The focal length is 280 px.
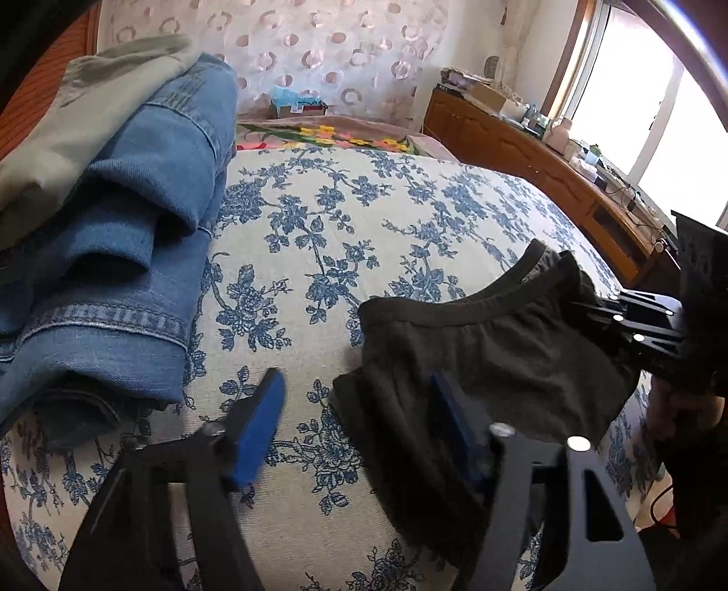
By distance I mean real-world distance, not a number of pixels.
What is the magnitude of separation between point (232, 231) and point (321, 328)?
0.099m

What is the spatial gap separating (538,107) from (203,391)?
7.272ft

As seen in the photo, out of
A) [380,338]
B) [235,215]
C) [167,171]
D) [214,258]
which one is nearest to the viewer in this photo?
[167,171]

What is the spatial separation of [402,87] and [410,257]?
2.086m

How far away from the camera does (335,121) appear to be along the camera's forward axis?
1.067 metres

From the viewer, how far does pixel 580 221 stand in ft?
3.259

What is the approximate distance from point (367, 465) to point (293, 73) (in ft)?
6.702

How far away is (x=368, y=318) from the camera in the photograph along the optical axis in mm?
139

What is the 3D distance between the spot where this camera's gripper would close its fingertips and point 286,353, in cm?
3.7

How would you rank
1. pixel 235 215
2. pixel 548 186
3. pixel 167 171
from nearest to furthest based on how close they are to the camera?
pixel 167 171 → pixel 235 215 → pixel 548 186

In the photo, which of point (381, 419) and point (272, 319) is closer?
point (381, 419)

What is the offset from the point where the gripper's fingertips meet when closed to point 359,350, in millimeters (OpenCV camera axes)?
(1, -12, 14)

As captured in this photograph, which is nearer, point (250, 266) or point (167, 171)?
point (167, 171)

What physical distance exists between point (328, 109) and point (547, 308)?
6.559 feet

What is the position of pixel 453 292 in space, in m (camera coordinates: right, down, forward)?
(0.066, -0.009, 0.185)

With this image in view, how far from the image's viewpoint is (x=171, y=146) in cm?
8.6

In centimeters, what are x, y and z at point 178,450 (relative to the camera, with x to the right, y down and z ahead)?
(-5.1, 4.1, 6.1)

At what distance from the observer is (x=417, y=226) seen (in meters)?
0.223

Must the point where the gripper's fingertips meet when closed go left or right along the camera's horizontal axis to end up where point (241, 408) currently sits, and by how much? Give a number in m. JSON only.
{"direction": "left", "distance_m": 0.038}

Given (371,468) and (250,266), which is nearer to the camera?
(371,468)

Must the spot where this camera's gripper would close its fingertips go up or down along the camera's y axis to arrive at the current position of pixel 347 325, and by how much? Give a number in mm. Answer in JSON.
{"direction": "up", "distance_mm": 24}

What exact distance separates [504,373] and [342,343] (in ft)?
0.309

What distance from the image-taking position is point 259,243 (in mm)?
177

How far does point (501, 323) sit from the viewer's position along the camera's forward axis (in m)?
0.167

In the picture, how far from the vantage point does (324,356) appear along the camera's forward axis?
139mm

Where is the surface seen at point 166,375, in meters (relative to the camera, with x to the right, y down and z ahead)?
(-0.071, 0.026, 0.085)

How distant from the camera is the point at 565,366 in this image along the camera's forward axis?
0.154 meters
